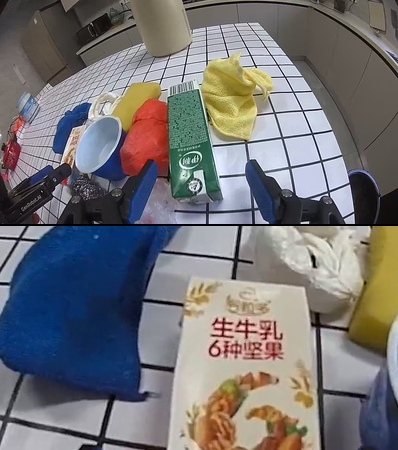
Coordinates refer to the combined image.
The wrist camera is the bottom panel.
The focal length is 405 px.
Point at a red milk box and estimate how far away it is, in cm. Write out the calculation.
Location: (246, 425)
Opposite edges: (169, 417), (318, 428)
Size in pixels = sqrt((318 - 169)^2 + (428 - 417)^2) = 149 px
Physical size ≈ 4.9 cm
Distance = focal length * physical size / size in pixels = 405 * 4.9 / 149 = 13.3 cm
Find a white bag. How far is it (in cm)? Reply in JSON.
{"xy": [309, 249], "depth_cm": 20.3}
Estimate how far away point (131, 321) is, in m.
0.185
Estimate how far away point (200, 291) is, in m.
0.161
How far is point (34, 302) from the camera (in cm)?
15.0
